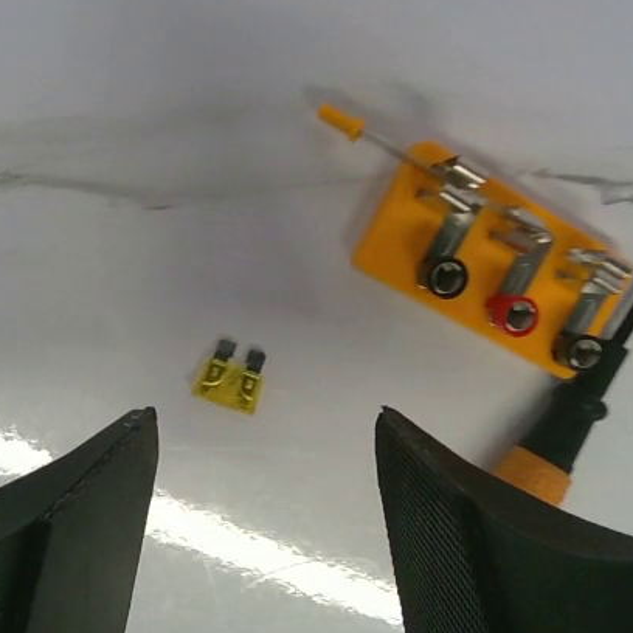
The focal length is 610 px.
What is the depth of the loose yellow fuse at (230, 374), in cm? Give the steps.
Real size ≈ 1.9 cm
Edges: (201, 364), (261, 385)
Size in the image = √((261 − 201)² + (385 − 364)²) = 64 px
Distance from the camera = focal length × real size / size in the image = 610 × 1.9 / 64 = 18.1 cm
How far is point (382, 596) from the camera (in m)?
0.20
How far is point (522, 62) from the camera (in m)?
0.17
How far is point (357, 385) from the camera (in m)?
0.18
